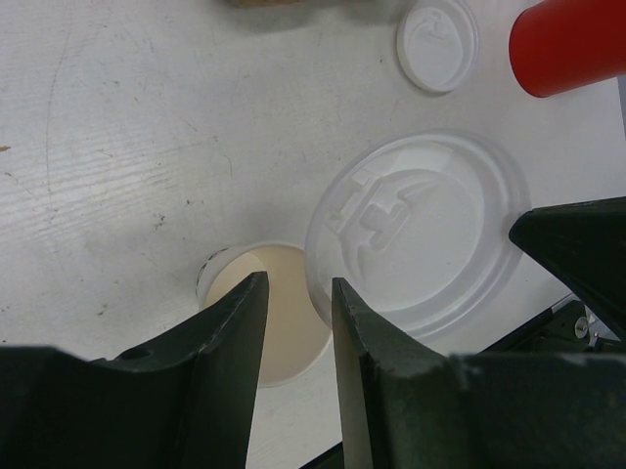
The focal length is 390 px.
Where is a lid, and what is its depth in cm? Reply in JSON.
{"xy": [412, 224], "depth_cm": 15.6}
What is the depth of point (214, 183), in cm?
31.7
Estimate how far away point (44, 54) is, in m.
0.264
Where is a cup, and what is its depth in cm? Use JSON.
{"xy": [296, 334], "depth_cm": 26.0}
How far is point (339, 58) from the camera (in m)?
0.355
